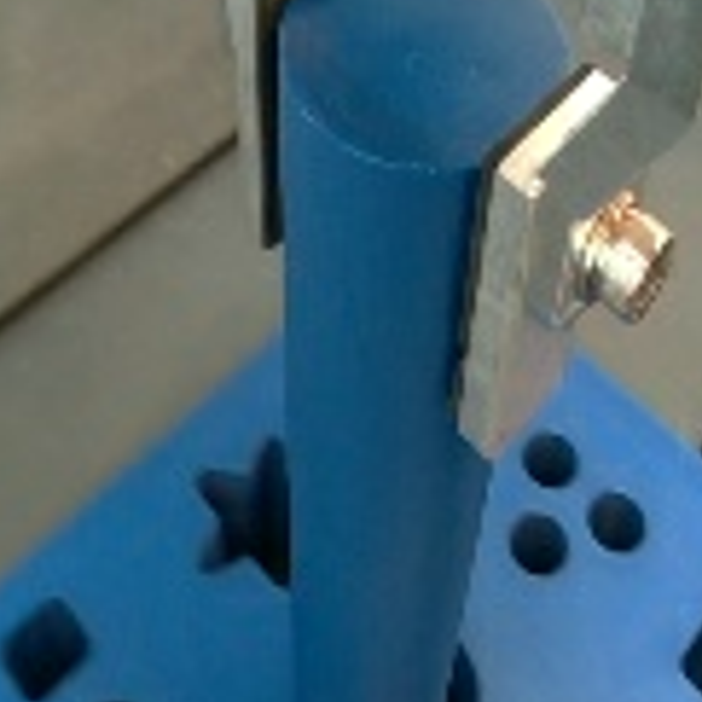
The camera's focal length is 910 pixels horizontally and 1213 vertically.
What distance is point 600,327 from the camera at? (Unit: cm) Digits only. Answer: 39
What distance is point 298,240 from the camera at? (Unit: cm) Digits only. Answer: 13
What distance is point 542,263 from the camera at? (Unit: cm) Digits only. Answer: 12
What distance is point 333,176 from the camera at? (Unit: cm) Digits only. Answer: 12
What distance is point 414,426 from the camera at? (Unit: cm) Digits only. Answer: 14
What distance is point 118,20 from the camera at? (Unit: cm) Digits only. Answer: 43
